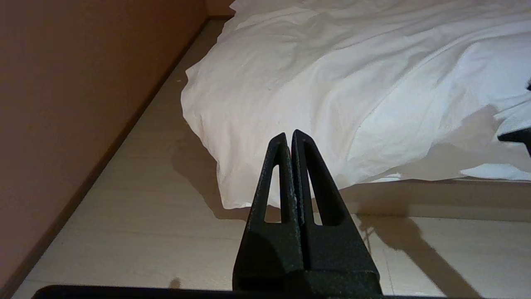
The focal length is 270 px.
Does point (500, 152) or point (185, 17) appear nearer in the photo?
point (500, 152)

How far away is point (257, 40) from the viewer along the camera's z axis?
0.716 metres

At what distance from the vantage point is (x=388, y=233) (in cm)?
96.2

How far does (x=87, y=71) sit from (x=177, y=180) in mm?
598

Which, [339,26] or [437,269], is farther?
[437,269]

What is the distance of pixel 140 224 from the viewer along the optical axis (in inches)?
40.58

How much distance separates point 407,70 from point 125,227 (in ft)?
3.475

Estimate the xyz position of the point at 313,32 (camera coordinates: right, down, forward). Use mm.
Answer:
(126, -318, 717)

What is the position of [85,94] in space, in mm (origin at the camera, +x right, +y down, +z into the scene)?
(-766, -250, 1142)

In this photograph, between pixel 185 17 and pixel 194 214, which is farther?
pixel 185 17

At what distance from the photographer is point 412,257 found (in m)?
0.899

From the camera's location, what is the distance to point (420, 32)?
2.150 ft

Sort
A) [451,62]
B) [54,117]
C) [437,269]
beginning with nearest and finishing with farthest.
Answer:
[451,62], [437,269], [54,117]

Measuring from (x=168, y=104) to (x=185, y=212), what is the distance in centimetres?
77.2

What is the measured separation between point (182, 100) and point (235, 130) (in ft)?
0.599

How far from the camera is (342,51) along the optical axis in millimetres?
623

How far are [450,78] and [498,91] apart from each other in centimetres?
9.6

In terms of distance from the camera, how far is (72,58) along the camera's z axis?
1069 mm

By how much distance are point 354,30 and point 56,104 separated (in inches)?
42.07

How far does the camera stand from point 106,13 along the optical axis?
49.02 inches

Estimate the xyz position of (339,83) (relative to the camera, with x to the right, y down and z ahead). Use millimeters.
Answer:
(161, -154, 597)

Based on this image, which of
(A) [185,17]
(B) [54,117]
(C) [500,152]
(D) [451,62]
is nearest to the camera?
(D) [451,62]

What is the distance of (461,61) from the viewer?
1.842 ft
